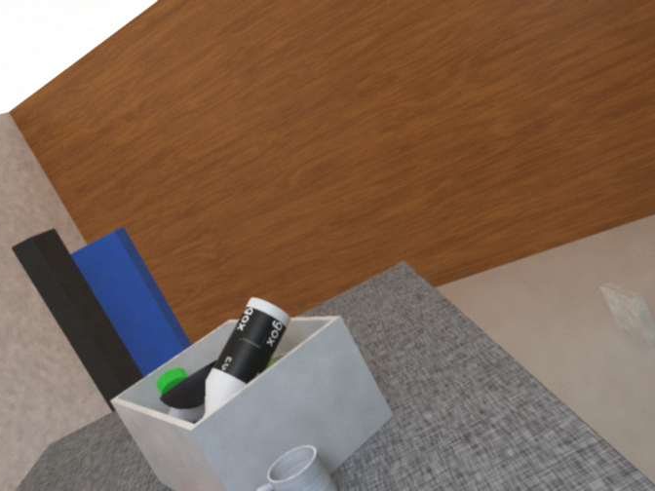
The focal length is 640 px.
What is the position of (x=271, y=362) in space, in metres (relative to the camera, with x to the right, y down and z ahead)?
(-0.086, 0.180, 0.972)

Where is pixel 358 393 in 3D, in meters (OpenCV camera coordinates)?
(0.043, 0.210, 0.902)

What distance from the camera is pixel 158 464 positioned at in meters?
1.037

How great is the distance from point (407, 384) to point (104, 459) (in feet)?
2.430

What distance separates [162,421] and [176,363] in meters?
0.289

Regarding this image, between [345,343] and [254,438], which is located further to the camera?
[345,343]

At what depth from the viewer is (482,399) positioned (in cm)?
85.4

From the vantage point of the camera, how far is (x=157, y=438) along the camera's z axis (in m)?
0.940

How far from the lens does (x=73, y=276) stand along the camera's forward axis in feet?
6.766

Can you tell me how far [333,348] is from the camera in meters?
0.888

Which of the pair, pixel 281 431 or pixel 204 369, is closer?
pixel 281 431

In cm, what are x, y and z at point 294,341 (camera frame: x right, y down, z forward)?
(-5.3, 15.6, 102.8)

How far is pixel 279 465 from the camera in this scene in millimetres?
800

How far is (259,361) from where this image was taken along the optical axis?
0.866 m

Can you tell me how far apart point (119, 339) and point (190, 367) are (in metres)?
1.122

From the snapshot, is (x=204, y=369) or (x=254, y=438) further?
(x=204, y=369)

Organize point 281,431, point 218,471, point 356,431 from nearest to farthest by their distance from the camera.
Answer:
point 218,471 < point 281,431 < point 356,431

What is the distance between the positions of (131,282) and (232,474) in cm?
220.8

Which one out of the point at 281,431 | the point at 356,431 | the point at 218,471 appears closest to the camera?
the point at 218,471

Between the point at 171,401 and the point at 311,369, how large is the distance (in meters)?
0.230

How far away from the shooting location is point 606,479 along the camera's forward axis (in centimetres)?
61.4

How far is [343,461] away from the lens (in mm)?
876

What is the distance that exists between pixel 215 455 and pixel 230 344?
15.4 cm
